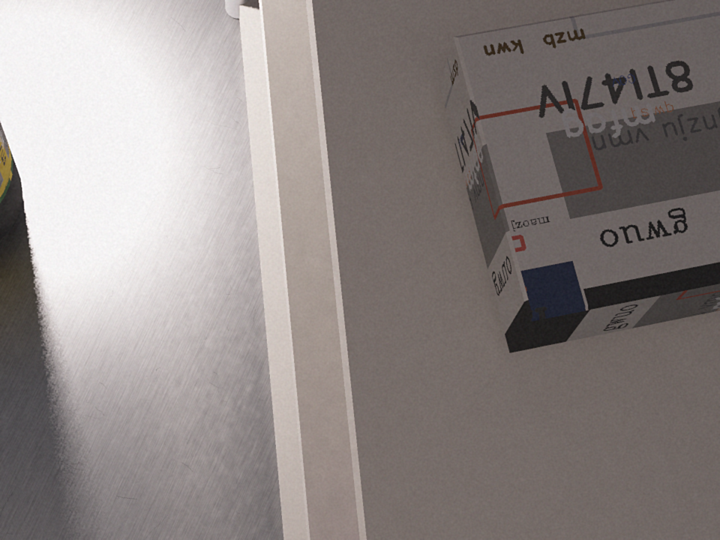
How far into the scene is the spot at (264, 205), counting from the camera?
85.6 centimeters
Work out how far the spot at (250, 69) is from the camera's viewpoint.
88.1 centimeters
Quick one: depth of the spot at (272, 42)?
63.8 centimeters
